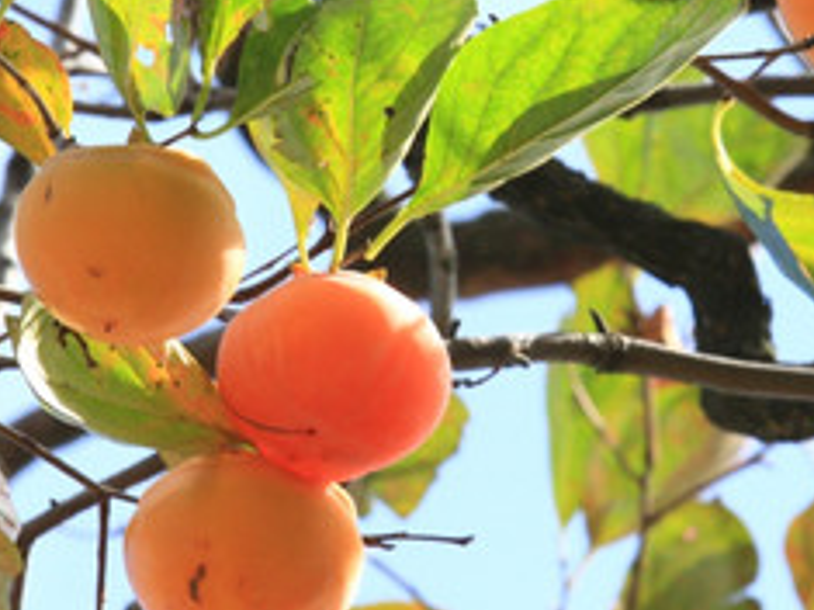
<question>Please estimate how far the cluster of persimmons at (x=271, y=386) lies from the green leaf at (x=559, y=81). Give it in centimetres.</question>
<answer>11.0</answer>
